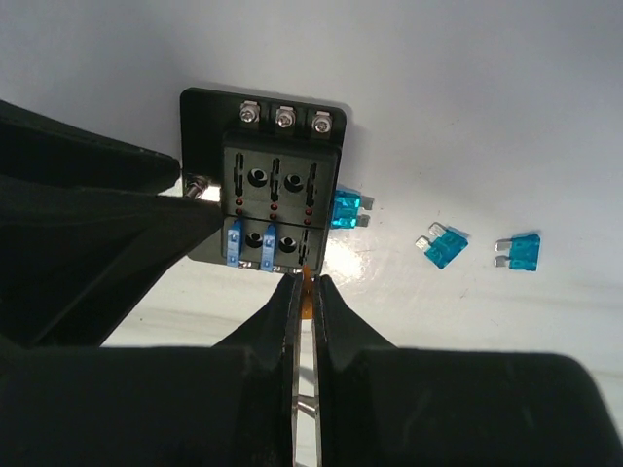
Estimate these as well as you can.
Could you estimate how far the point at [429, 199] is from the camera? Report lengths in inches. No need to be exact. approx. 7 inches
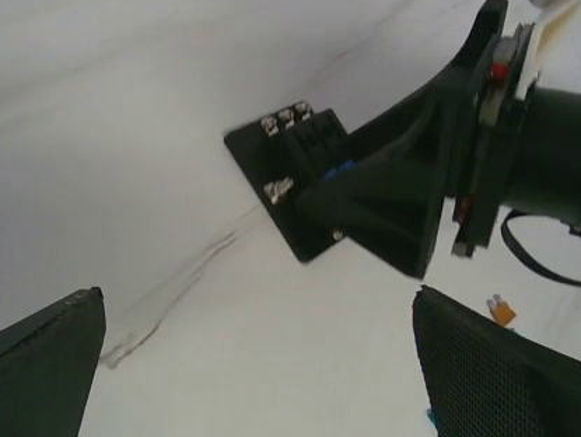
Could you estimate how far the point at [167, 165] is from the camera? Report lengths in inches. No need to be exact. approx. 11 inches
